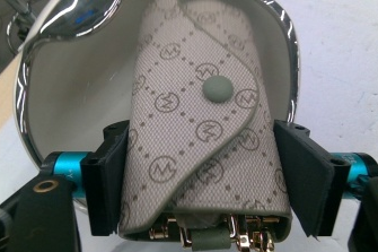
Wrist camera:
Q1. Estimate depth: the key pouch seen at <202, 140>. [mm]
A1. about 85 mm

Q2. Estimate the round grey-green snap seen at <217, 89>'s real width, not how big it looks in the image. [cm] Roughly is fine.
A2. about 1 cm

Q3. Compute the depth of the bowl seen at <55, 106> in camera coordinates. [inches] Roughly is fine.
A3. about 4 in

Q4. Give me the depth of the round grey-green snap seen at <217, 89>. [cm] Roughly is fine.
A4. about 9 cm

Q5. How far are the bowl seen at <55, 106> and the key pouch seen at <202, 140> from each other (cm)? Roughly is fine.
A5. about 7 cm

